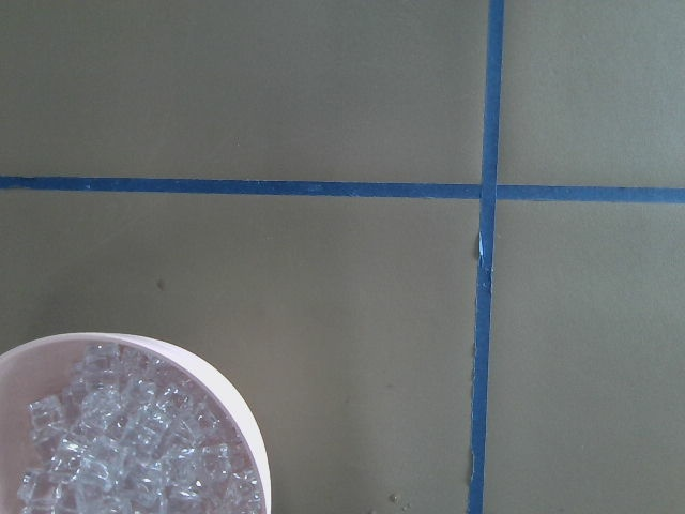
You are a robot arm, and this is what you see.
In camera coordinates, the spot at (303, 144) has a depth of 35 centimeters.
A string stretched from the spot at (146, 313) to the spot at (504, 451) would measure 28 centimeters.
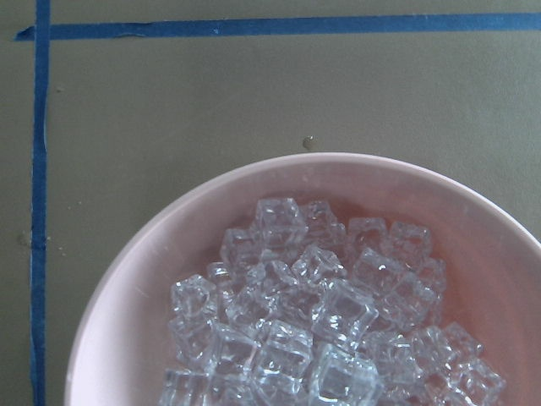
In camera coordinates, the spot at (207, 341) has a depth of 20 centimeters.
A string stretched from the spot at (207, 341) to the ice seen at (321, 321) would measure 6 centimeters.
